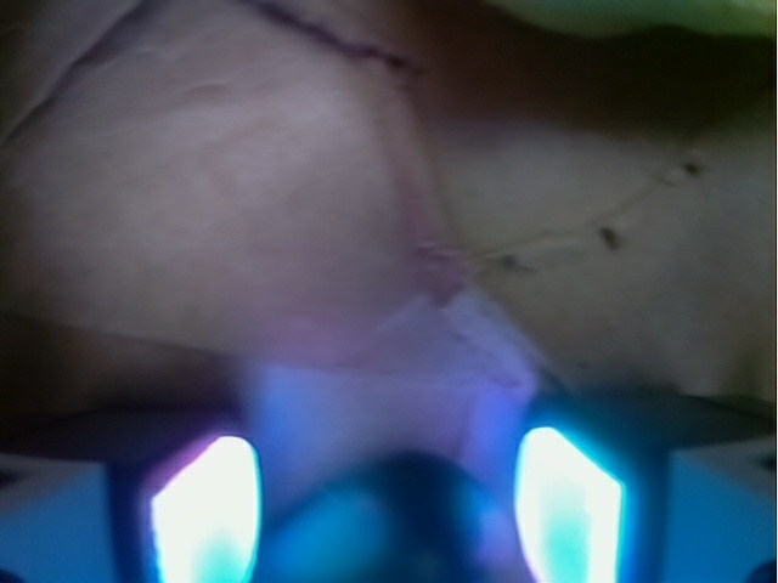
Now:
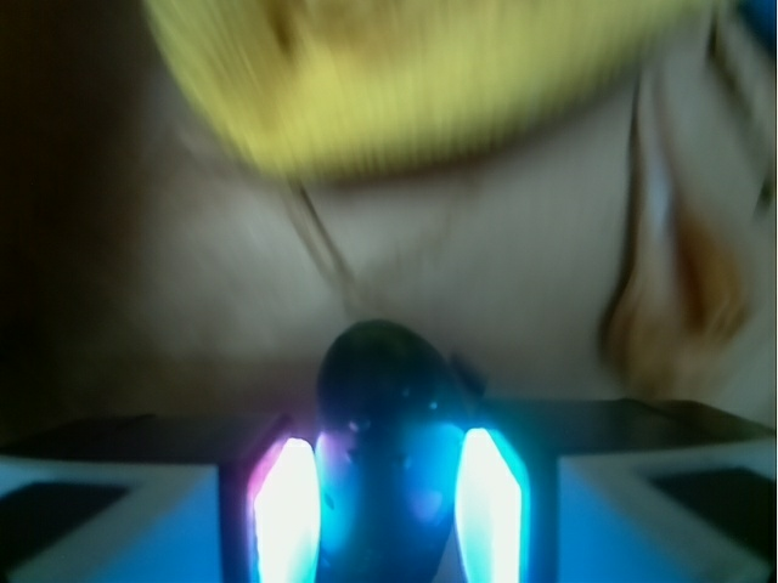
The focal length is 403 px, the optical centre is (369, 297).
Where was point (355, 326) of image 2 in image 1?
moved
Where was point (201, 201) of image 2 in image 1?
[202, 46]
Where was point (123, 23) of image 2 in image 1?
out of view
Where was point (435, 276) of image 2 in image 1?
[605, 275]
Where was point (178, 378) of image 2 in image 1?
[114, 371]
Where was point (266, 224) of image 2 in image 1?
[323, 116]
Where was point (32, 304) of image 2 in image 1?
out of view
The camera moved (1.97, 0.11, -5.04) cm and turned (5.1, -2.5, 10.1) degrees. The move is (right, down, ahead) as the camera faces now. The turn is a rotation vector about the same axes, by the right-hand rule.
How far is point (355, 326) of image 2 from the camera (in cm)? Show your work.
In image 1: it moved, so can't triangulate
Depth by eye: about 10.0 cm
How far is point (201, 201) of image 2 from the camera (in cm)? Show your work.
In image 1: (202, 46)
Lens distortion: too large to triangulate
Depth by eye: about 10.5 cm
